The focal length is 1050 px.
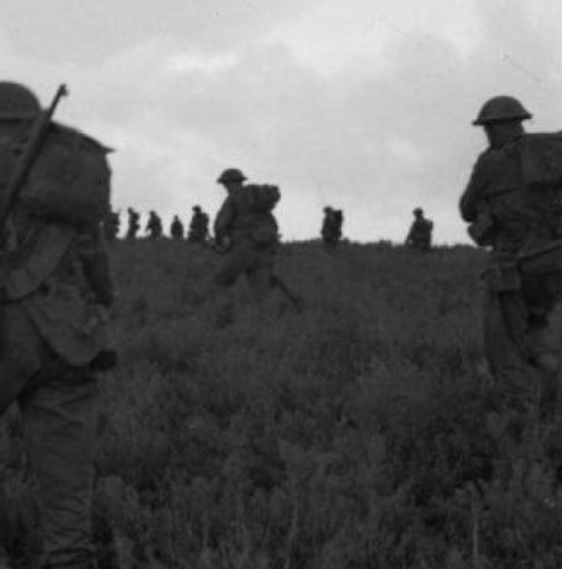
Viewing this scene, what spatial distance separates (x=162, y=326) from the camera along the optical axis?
410 inches

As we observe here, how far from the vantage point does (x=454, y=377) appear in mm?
8038

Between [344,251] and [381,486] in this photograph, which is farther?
[344,251]

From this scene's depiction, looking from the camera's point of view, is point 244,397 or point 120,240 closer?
point 244,397

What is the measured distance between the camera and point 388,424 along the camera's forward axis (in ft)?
20.8

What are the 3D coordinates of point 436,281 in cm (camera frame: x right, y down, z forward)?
(265, -4, 1824)

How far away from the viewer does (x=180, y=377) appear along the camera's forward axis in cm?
769

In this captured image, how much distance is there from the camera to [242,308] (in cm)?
1305

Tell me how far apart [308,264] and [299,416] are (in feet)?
51.4

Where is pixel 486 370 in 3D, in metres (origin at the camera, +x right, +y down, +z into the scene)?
(1.47, 0.62, 7.64)

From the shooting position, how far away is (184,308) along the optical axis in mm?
12711

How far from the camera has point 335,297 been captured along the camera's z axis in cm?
1453

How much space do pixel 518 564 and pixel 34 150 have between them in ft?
8.26

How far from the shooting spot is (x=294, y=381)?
23.9 feet

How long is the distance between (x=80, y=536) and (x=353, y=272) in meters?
16.0

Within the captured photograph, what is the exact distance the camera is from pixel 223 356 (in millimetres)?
8172

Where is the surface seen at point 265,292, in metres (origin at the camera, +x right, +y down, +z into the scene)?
(-0.21, 0.11, 14.35)

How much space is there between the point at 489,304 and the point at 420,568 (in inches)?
141

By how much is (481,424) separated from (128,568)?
3.03 metres

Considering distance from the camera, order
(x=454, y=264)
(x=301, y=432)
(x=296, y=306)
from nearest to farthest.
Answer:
(x=301, y=432) → (x=296, y=306) → (x=454, y=264)

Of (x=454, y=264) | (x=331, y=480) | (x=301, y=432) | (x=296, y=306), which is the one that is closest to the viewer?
(x=331, y=480)

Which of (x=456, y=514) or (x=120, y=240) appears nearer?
(x=456, y=514)

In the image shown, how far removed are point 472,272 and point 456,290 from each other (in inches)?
139
